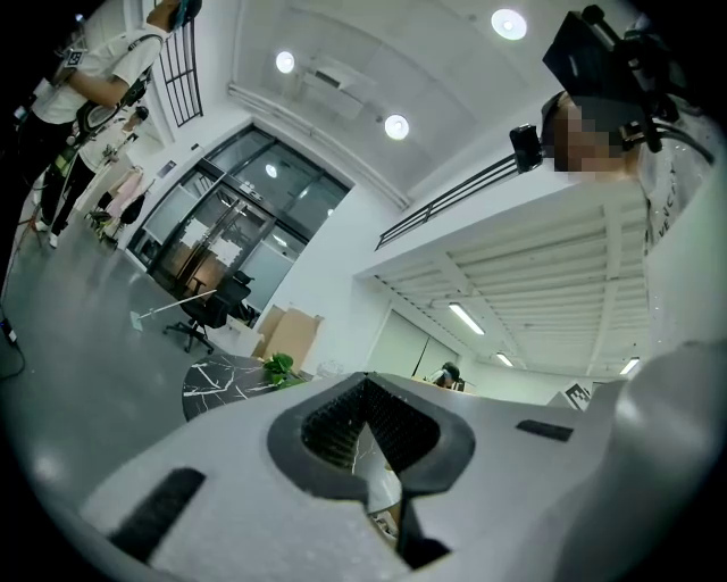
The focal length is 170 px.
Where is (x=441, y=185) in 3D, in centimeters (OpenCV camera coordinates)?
(174.9, -239.5, 339.1)

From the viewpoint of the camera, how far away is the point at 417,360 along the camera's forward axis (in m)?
4.579

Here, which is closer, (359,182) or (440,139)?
(440,139)

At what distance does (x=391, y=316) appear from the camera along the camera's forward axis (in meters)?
4.266

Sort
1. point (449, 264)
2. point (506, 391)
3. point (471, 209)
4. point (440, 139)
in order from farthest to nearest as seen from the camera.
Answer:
point (506, 391) > point (440, 139) > point (449, 264) > point (471, 209)

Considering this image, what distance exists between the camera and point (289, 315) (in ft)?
9.820

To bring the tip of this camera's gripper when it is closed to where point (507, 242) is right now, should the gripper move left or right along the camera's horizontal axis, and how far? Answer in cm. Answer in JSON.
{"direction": "right", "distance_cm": 163.4}

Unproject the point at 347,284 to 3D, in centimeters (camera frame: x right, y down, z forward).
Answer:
(-38.8, -11.7, 368.6)

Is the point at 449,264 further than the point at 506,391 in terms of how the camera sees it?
No

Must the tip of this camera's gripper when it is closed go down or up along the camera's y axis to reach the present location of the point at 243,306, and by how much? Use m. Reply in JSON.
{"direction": "down", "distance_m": 0.225}

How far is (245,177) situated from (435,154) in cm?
453.7

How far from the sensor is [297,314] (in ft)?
10.103

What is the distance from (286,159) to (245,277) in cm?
362.4

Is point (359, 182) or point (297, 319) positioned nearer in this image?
point (297, 319)

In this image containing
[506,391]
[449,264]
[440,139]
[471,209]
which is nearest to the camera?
[471,209]

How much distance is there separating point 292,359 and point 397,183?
4.811 m

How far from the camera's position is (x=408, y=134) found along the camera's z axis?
3.138 meters

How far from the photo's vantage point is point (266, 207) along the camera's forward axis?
325.6 cm

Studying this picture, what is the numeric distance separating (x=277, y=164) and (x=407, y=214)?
3620mm

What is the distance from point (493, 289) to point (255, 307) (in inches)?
169.20

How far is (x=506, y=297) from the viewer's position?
233.0 centimetres

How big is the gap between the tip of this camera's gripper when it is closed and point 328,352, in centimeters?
352.9

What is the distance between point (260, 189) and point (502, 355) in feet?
23.653

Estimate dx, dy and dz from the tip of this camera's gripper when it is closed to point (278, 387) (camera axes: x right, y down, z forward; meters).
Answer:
(-0.349, 0.332, 0.477)

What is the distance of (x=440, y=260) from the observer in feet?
7.122

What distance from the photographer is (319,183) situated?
4035 millimetres

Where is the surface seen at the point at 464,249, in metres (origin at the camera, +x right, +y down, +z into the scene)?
(1.308, -0.538, 2.053)
